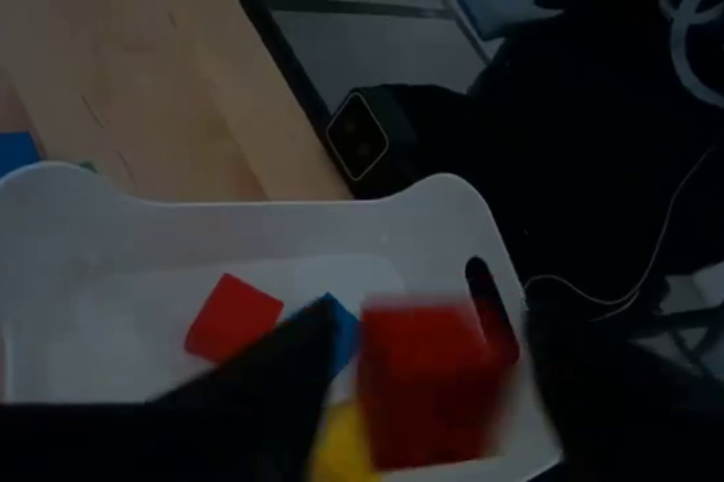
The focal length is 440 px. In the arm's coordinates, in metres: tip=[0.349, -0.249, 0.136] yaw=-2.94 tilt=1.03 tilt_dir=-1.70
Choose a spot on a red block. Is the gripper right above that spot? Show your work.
Red block: pixel (240, 312)
Going straight down, the gripper lands at: (284, 425)
Offset right in the picture ≈ -0.035 m
Offset up in the picture ≈ 0.038 m
Picture right, in the arm's axes = (cos(yaw), sin(yaw)) = (cos(-2.94), sin(-2.94)) = (-0.980, -0.200)
Picture up, in the arm's axes = (-sin(yaw), cos(yaw)) = (0.200, -0.980)
Move = offset right * picture right + offset up * picture up = -0.035 * (-0.980, -0.200) + 0.038 * (0.200, -0.980) = (0.042, -0.030) m
New position = tip + move = (0.349, -0.249) + (0.042, -0.030) = (0.391, -0.279) m
Length of the move = sqrt(0.042^2 + (-0.030)^2) = 0.052 m
Lined up (within 0.02 m)? 0.052 >= 0.02, so no
